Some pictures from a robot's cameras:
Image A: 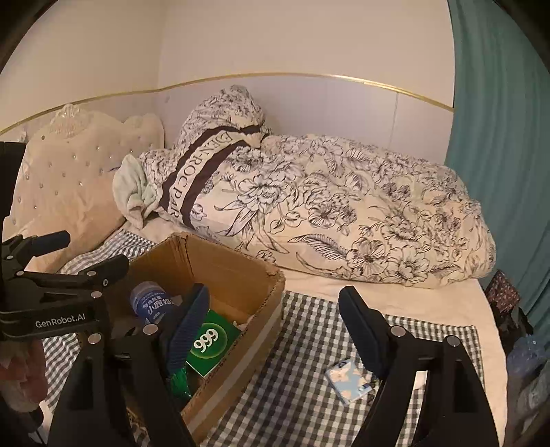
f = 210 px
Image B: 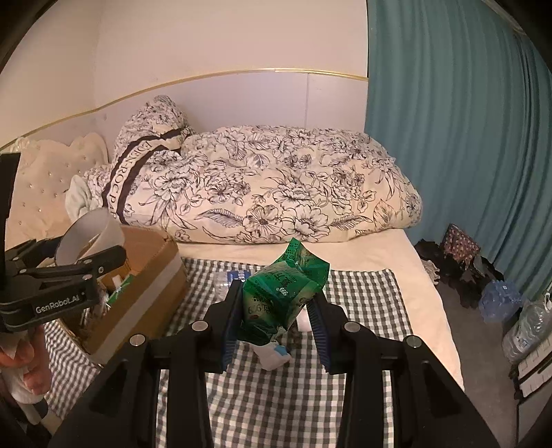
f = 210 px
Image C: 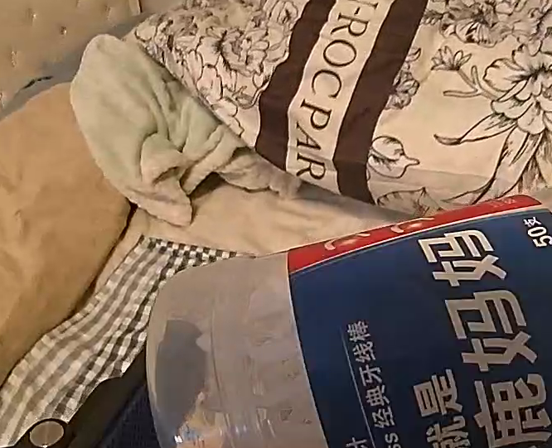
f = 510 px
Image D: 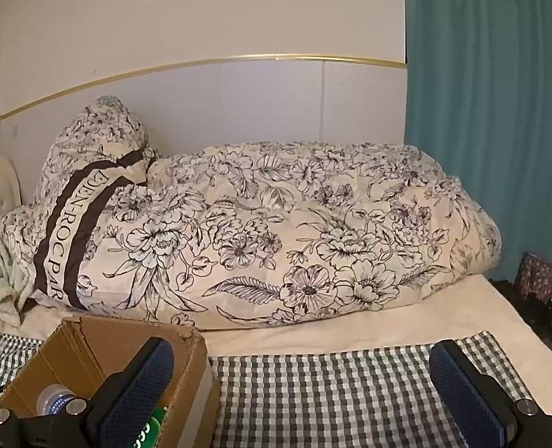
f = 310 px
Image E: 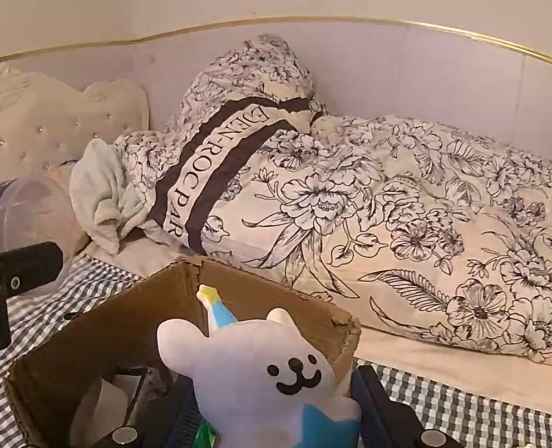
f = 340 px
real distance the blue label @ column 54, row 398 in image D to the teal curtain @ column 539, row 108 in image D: 76 in
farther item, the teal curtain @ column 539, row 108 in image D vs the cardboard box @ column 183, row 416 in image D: the teal curtain
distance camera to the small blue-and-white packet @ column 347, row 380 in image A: 10 in
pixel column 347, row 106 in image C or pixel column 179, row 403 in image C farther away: pixel column 347, row 106 in image C
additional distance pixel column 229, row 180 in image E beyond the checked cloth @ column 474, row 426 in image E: 10 in
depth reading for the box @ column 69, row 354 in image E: 11 in
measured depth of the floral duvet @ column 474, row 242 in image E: 19 in
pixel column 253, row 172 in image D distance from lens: 29 in
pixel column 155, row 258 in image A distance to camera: 13 in
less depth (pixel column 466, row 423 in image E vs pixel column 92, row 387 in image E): pixel column 92, row 387 in image E
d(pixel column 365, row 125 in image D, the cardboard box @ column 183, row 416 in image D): 45 in
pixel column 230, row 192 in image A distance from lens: 20 in
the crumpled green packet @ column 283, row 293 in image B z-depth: 4 in
